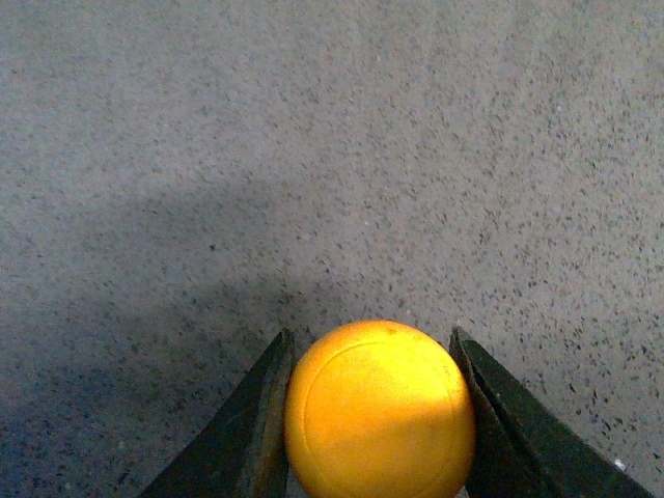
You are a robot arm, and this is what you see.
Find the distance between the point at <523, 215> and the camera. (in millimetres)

About 199 millimetres

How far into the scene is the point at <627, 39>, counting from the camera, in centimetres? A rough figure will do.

About 27 centimetres

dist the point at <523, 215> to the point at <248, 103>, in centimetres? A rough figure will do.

About 17 centimetres

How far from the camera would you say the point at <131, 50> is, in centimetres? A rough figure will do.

About 29 centimetres

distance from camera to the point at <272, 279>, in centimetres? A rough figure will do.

About 19 centimetres

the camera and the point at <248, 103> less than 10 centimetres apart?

Nope

